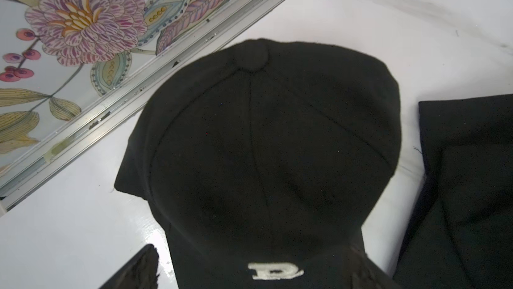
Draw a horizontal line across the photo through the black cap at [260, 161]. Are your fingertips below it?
Yes.
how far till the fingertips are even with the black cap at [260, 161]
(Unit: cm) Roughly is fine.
2 cm.
